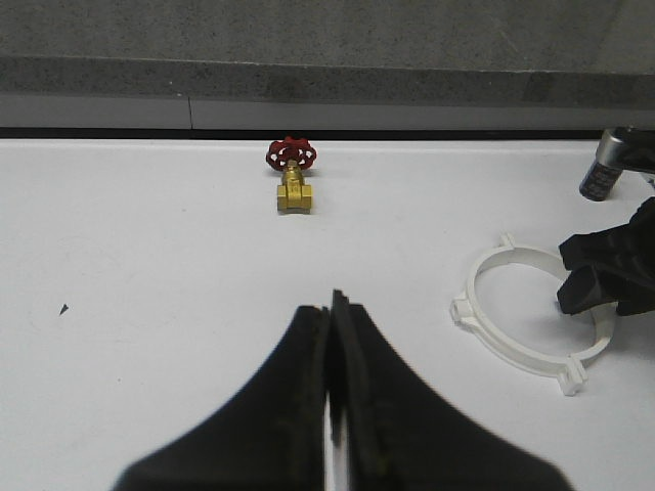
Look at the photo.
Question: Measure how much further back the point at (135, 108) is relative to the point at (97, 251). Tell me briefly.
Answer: Roughly 3.9 in.

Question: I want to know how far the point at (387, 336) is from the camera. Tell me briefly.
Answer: Somewhere near 15.9 in.

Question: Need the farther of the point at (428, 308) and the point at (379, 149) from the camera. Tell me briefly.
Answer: the point at (379, 149)

